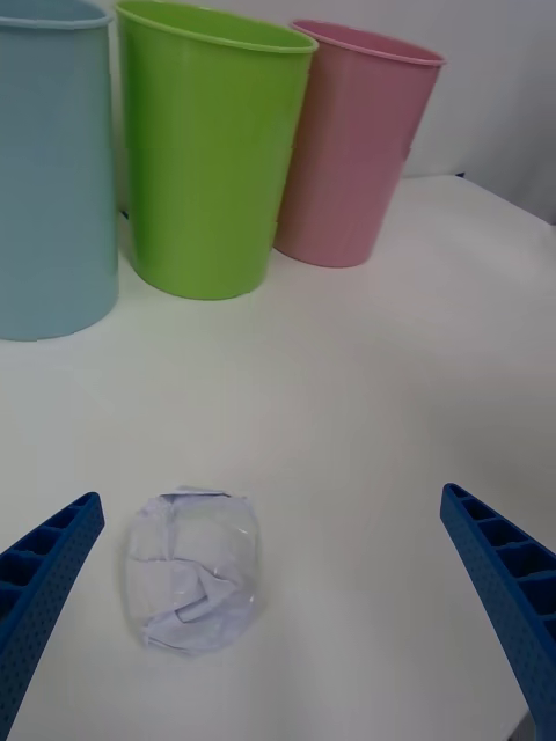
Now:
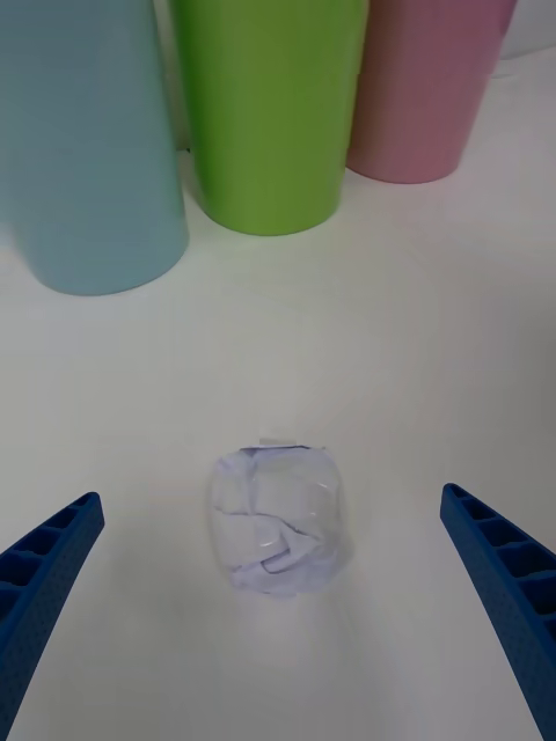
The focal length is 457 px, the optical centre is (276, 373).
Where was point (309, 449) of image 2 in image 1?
[231, 497]
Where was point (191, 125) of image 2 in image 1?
[133, 192]
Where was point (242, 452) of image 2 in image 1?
[163, 498]
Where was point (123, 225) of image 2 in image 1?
[55, 273]
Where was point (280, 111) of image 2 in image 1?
[218, 190]
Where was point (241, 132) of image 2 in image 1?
[180, 203]
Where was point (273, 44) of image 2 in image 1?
[216, 133]
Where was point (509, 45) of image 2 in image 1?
[410, 168]
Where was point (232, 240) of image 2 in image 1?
[162, 300]
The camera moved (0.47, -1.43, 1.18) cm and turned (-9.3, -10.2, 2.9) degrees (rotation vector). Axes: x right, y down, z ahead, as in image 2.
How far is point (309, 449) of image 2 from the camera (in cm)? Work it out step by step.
Same point in image 1: (231, 497)
Lens distortion: small
Without the rotation = (231, 497) rotated by (9.3, 10.2, -2.9) degrees = (317, 420)
Parallax in y = 420 - 449 = -29 px
Pixels from centre = 420 - 373 = 47 px
Depth = (focal length * move down - pixels from centre * move ahead) / parallax = (457 * (-1.43) - 47 * 1.18) / (-29) = (-653.51 - 55.46) / (-29) = -708.97 / (-29) = 24.4 cm
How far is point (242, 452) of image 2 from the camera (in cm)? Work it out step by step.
Same point in image 1: (163, 498)
Lens distortion: small
Without the rotation = (163, 498) rotated by (9.3, 10.2, -2.9) degrees = (253, 422)
Parallax in y = 422 - 452 = -30 px
Pixels from centre = 422 - 373 = 49 px
Depth = (focal length * move down - pixels from centre * move ahead) / parallax = (457 * (-1.43) - 49 * 1.18) / (-30) = (-653.51 - 57.82) / (-30) = -711.33 / (-30) = 23.7 cm
